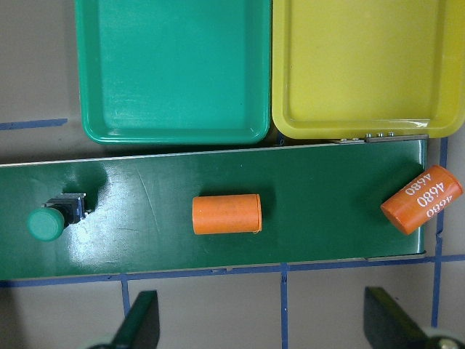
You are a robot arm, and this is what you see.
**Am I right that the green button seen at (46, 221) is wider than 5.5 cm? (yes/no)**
No

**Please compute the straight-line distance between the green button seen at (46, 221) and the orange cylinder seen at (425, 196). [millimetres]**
432 mm

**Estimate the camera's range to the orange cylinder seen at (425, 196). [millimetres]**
401 mm

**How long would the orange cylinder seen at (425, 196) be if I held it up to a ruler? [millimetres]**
88 mm

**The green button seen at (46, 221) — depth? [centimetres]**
36.3 cm

